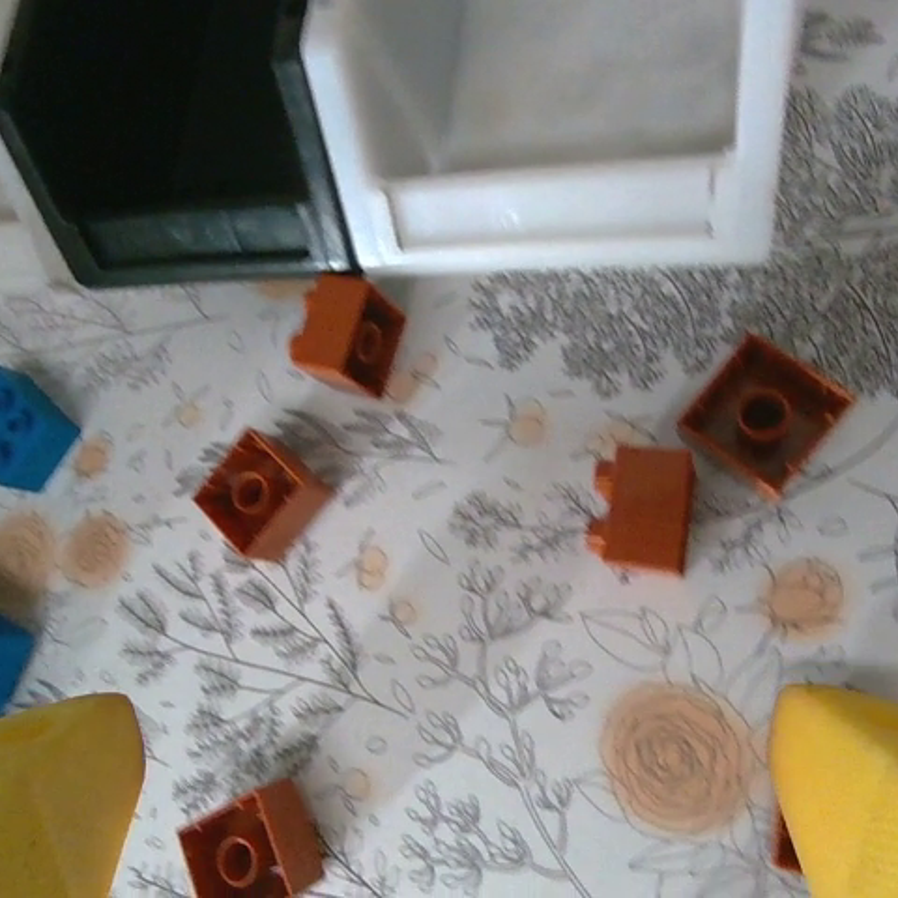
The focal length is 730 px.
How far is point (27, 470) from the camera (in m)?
0.289
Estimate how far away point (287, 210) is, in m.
0.230
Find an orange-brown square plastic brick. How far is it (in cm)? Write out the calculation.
Pixel: (348, 341)
Endpoints: (331, 384), (365, 281)
Apparent size = sqrt((365 - 331)^2 + (384 - 281)^2) = 108 px
Actual size ≈ 3.4 cm
Depth = focal length * actual size / apparent size = 730 * 3.4 / 108 = 23.0 cm
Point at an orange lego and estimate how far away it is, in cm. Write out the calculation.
Pixel: (767, 406)
Endpoints: (724, 465), (803, 363)
Apparent size = sqrt((803 - 724)^2 + (465 - 363)^2) = 129 px
Actual size ≈ 3.3 cm
Depth = focal length * actual size / apparent size = 730 * 3.3 / 129 = 18.7 cm
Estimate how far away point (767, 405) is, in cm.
19.1
